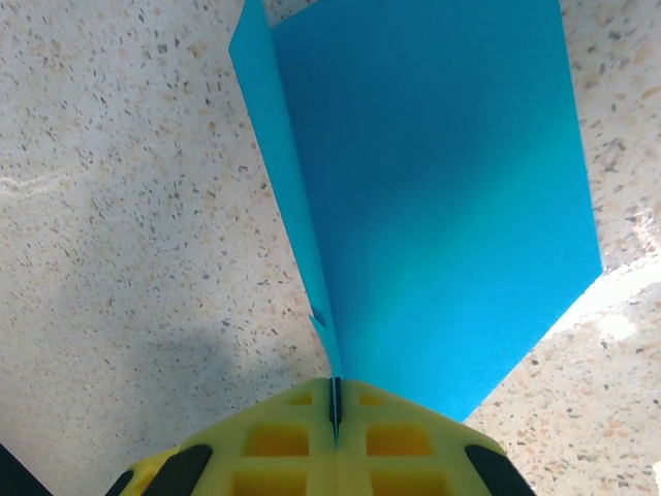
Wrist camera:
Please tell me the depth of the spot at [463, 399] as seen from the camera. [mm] I'd estimate 155 mm.
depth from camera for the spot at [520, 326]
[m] 0.132 m from the camera.
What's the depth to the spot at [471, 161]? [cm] It's roughly 11.6 cm from the lens.
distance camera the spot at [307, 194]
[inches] 5.7 in or so.
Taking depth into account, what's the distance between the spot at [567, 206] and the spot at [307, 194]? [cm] About 8.2 cm.
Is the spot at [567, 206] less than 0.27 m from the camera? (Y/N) Y.
